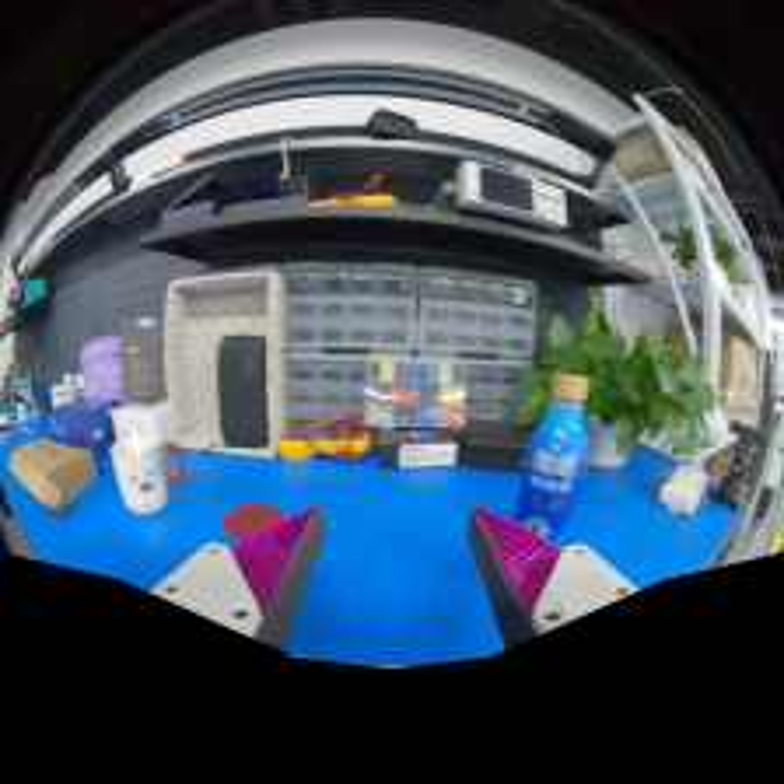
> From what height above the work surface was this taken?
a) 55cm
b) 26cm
b
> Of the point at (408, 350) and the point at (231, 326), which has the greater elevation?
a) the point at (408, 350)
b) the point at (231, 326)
b
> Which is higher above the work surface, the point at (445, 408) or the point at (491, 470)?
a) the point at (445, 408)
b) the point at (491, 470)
a
